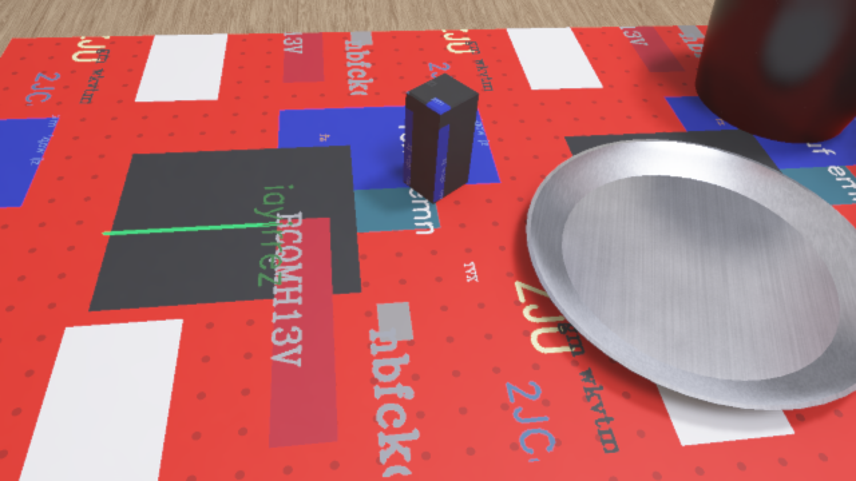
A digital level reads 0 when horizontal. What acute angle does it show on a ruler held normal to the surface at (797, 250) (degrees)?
90°
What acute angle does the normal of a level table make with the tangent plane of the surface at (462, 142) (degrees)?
0°
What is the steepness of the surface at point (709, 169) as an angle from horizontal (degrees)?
28°
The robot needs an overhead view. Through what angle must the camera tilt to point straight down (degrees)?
43°
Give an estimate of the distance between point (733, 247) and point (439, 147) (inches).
5 inches
